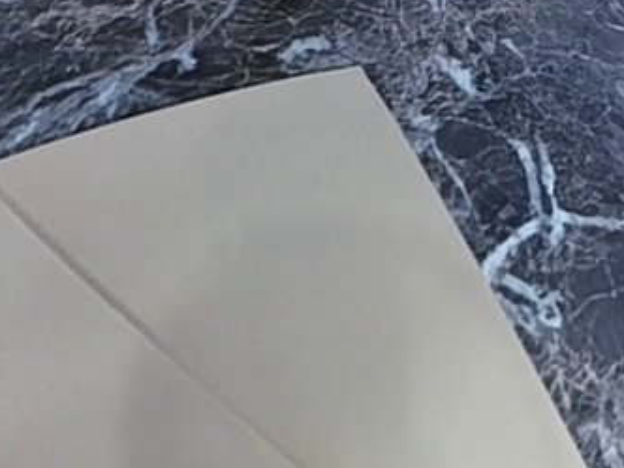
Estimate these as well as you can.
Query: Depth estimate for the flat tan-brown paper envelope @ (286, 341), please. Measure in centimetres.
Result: 12.0
